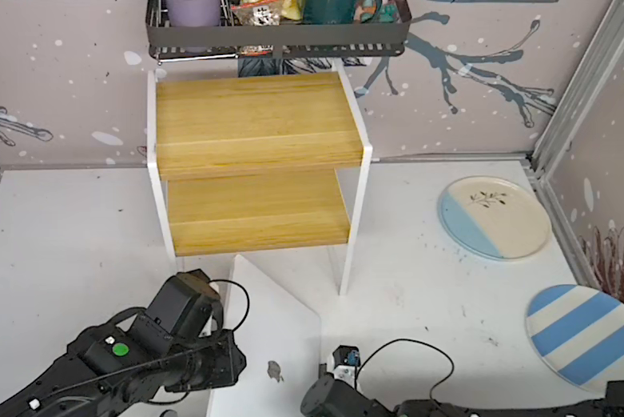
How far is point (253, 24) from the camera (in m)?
0.86
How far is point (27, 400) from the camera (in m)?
0.50
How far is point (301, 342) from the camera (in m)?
0.94
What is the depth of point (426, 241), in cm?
111.1
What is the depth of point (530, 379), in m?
0.96
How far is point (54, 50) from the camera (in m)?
1.08
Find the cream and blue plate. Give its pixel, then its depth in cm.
(492, 218), 114.3 cm
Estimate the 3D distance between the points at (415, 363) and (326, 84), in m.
0.43
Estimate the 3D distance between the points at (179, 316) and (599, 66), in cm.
94.3
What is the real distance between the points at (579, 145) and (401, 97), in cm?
37.3
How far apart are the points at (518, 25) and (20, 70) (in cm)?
93.3
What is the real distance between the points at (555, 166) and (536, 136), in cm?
7.5
